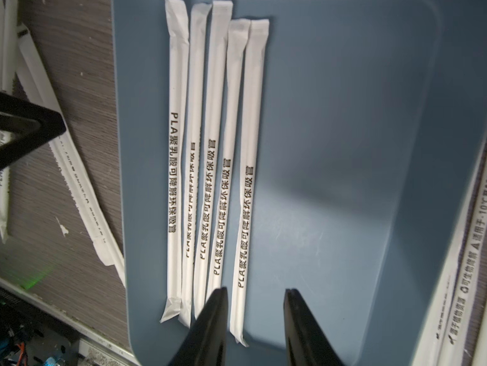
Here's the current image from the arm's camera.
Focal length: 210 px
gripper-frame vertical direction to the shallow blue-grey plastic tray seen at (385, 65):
up
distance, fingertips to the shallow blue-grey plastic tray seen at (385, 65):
5.2 in
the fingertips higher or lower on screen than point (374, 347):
higher
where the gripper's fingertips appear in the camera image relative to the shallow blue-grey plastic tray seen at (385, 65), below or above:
below
